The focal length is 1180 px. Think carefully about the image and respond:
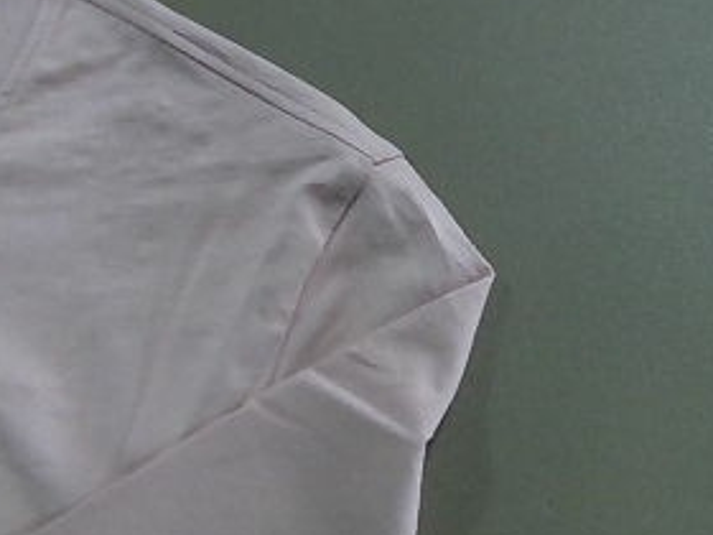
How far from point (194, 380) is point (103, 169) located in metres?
0.074

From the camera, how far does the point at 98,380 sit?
14.25 inches

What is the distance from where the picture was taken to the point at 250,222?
14.35 inches

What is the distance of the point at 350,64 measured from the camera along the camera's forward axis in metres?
0.373

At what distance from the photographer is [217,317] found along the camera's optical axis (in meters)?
0.360

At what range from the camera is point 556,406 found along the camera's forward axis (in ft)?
1.100

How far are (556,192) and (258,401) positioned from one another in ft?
0.352

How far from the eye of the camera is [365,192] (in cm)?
35.9

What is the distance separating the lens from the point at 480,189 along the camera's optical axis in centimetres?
35.5

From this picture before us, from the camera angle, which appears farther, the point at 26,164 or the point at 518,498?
the point at 26,164

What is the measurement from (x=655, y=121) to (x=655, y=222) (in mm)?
32

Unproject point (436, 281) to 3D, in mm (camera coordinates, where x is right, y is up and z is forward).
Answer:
(24, -4, 350)

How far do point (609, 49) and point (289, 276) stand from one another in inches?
4.77

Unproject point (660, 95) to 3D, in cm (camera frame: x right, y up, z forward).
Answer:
(9.3, 5.3, 35.2)

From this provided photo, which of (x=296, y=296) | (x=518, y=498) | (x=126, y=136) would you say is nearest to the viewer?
(x=518, y=498)

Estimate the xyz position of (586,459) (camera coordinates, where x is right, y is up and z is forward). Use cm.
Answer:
(6.5, -5.4, 33.0)

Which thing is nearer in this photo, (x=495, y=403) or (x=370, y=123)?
(x=495, y=403)

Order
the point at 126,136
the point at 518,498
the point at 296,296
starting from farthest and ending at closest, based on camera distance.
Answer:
the point at 126,136, the point at 296,296, the point at 518,498

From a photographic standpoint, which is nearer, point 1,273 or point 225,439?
point 225,439

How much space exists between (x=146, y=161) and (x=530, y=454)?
150mm

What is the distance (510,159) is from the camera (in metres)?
0.356

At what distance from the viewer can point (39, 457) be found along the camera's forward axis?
0.359 metres

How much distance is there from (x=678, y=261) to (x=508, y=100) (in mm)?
73
